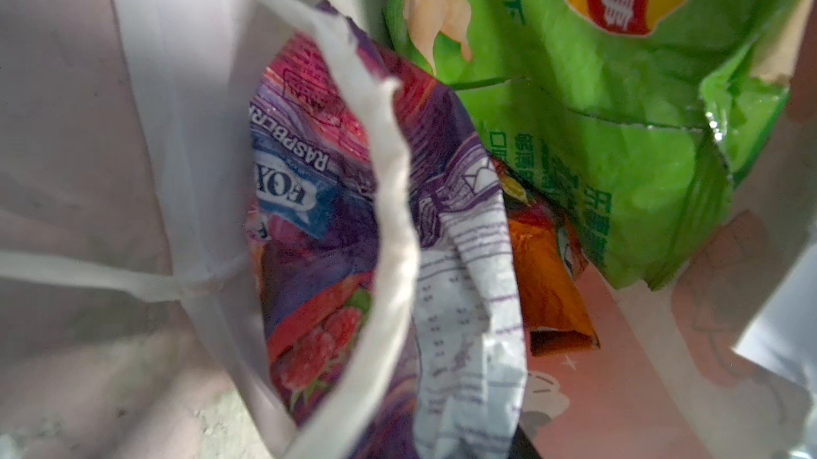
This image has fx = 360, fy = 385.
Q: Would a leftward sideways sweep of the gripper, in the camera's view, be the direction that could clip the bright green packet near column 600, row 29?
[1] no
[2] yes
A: [1] no
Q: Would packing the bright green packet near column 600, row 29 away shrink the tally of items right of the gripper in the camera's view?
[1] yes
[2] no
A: [1] yes
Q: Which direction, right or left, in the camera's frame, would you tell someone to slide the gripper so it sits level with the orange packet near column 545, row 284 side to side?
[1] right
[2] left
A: [1] right
